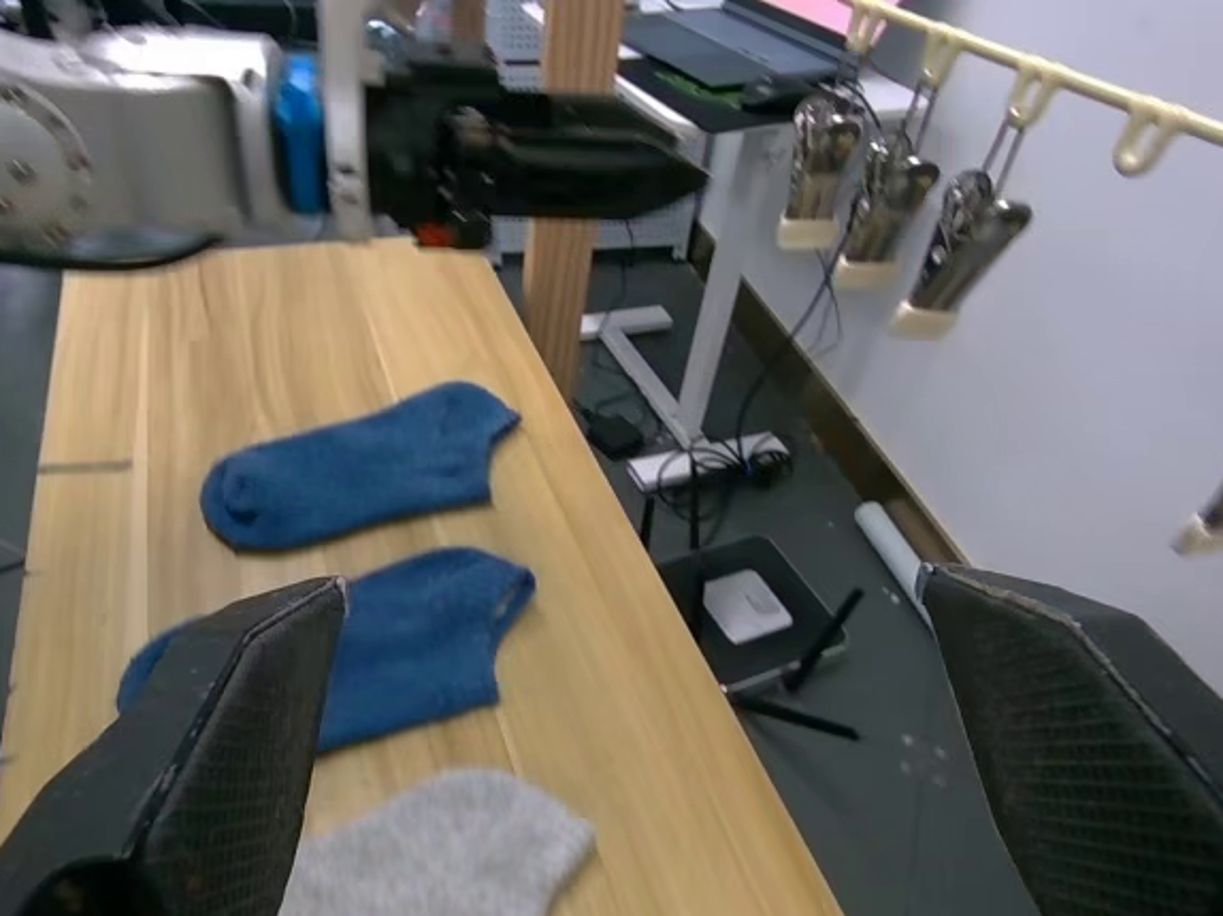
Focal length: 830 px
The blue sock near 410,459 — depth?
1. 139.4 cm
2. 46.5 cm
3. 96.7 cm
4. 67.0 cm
2
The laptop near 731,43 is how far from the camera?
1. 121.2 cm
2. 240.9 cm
1
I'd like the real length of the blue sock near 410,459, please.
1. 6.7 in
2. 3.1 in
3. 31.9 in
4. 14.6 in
1
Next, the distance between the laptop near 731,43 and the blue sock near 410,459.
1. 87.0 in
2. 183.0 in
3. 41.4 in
3
